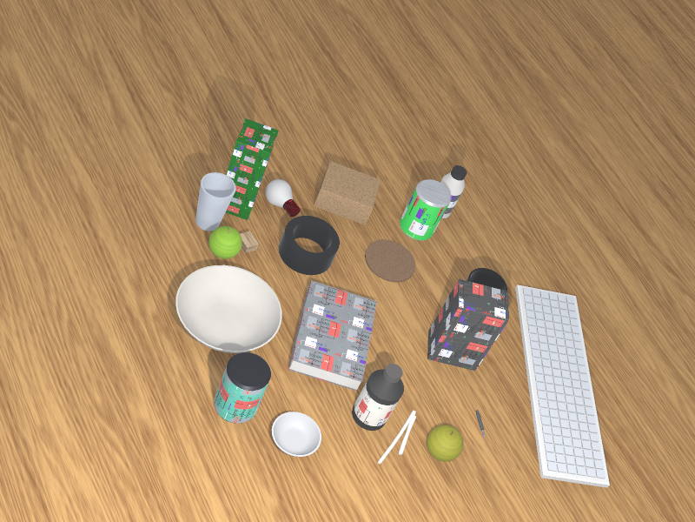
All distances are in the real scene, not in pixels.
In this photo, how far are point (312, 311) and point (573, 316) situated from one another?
1.829 ft

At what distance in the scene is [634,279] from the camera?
2391 millimetres

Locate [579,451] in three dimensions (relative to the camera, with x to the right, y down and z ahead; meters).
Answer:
(0.421, 0.345, 2.029)

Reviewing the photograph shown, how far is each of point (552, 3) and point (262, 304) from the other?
4.649 ft

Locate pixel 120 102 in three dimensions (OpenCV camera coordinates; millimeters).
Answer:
(-462, -323, 2279)

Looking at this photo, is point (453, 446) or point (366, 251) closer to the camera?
point (453, 446)

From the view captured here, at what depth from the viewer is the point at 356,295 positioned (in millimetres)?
2093

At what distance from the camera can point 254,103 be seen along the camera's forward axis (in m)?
2.396

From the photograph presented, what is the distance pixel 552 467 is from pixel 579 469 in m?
0.052

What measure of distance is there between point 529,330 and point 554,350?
62 mm

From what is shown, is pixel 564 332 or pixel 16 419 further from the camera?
pixel 564 332

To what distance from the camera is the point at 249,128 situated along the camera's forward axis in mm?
2064

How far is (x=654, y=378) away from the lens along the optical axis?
2.223 metres

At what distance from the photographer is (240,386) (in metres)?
1.795

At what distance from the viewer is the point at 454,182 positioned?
226.8 centimetres

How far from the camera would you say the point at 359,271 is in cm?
217.4

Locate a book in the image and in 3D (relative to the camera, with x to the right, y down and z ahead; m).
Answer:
(333, 336), at (-0.026, 0.135, 2.015)

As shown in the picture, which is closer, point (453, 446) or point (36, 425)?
point (36, 425)
